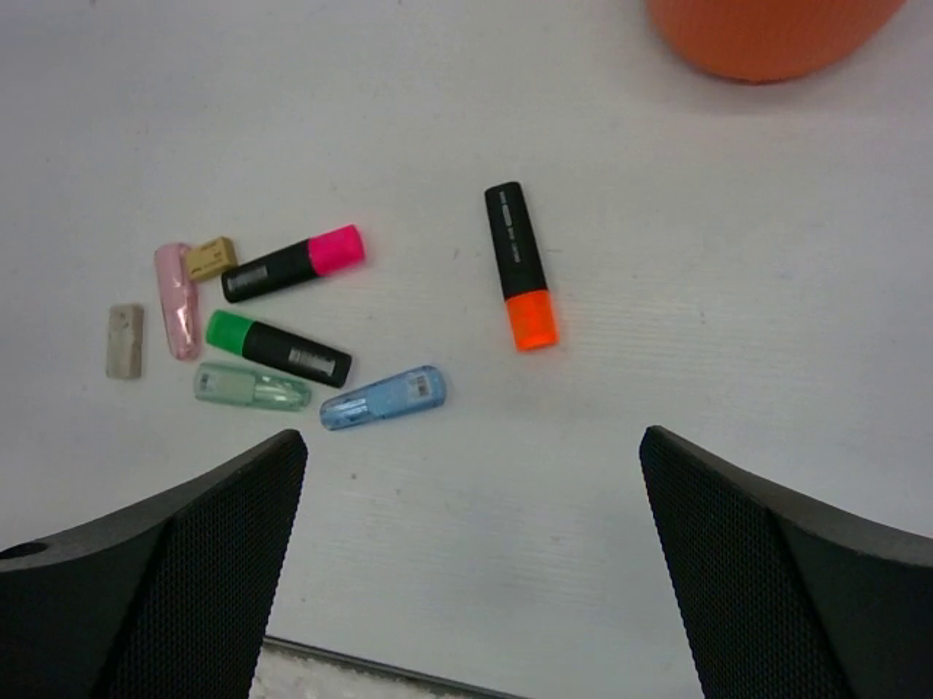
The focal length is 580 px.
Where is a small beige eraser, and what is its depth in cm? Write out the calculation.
Location: (124, 326)
Endpoints: (122, 379), (126, 305)
Size in the image = √((126 - 122)² + (379 - 305)²) = 74 px
True size ≈ 5.4 cm
Distance = focal length · true size / size in the image = 580 · 5.4 / 74 = 42.3 cm
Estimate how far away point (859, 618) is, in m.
0.066
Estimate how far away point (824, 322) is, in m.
0.320
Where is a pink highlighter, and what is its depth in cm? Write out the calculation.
Location: (177, 290)
Endpoints: (170, 243), (187, 360)
Size in the image = √((187 - 170)² + (360 - 243)²) = 118 px
True size ≈ 8.5 cm
Distance = focal length · true size / size in the image = 580 · 8.5 / 118 = 41.8 cm
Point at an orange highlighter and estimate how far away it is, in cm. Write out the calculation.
Location: (522, 280)
Endpoints: (502, 185), (538, 347)
Size in the image = √((538 - 502)² + (347 - 185)²) = 166 px
True size ≈ 10.4 cm
Distance = focal length · true size / size in the image = 580 · 10.4 / 166 = 36.3 cm
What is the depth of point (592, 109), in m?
0.359
